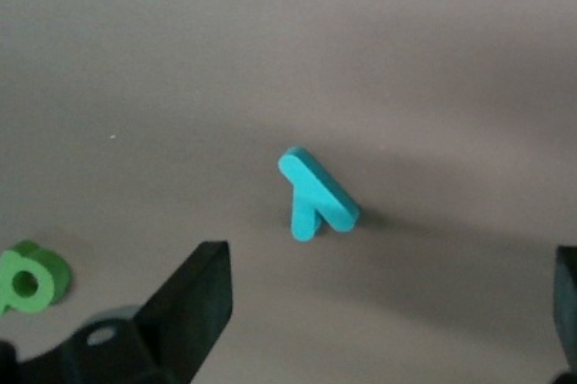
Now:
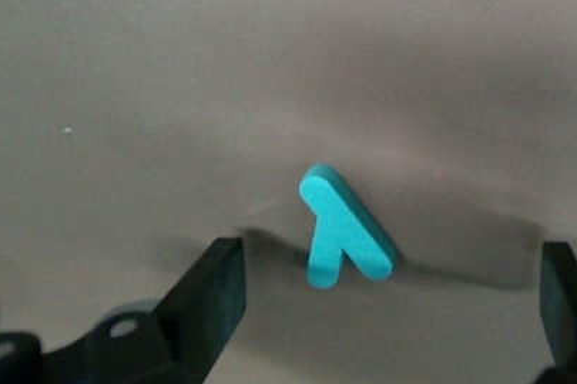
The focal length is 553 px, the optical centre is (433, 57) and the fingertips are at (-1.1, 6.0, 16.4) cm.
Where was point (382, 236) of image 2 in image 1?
[345, 198]
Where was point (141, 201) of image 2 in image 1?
[166, 183]
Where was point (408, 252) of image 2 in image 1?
[368, 208]
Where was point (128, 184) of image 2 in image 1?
[157, 171]
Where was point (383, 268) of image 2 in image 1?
[348, 221]
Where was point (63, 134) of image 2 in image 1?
[110, 140]
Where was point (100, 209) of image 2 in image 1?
[139, 193]
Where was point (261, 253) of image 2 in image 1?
[254, 212]
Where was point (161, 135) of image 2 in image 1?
[178, 134]
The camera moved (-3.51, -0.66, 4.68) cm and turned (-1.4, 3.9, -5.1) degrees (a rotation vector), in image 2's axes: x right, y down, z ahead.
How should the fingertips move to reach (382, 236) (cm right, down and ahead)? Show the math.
Same point in image 1: (345, 198)
Lens distortion: small
Without the rotation = (345, 198) rotated by (1.4, -3.9, 5.1) degrees = (295, 175)
Disparity in x = 295 - 382 = -87 px
Pixels from centre = 295 - 433 = -138 px
Depth = (focal length * move right - pixels from centre * move ahead) / disparity = (553 * (-3.51) - (-138) * 4.68) / (-87) = (-1941.03 - (-645.84)) / (-87) = -1295.19 / (-87) = 14.9 cm
Right of the camera = (x - centre x) * depth / focal length = (382 - 433) * 14.9 / 553 = -1.4 cm
Down from the camera = (y - centre y) * depth / focal length = (236 - 57) * 14.9 / 553 = 4.8 cm
From the fingertips = (right, down, depth) - fingertips = (-1.4, 4.8, 14.9) - (-1.1, 6.0, 16.4) = (-0.3, -1.2, -1.5) cm
Is that point where the fingertips would close? maybe
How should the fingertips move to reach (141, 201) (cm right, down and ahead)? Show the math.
Same point in image 1: (166, 183)
Lens distortion: small
Without the rotation = (166, 183) rotated by (1.4, -3.9, 5.1) degrees = (109, 147)
Disparity in y = 147 - 201 = -54 px
Pixels from centre = 147 - 57 = 90 px
Depth = (focal length * move down - pixels from centre * move ahead) / disparity = (553 * (-0.66) - 90 * 4.68) / (-54) = (-364.98 - 421.2) / (-54) = -786.18 / (-54) = 14.6 cm
Right of the camera = (x - centre x) * depth / focal length = (141 - 433) * 14.6 / 553 = -7.7 cm
Down from the camera = (y - centre y) * depth / focal length = (201 - 57) * 14.6 / 553 = 3.8 cm
From the fingertips = (right, down, depth) - fingertips = (-7.7, 3.8, 14.6) - (-1.1, 6.0, 16.4) = (-6.6, -2.2, -1.8) cm
Is that point where the fingertips would close? no
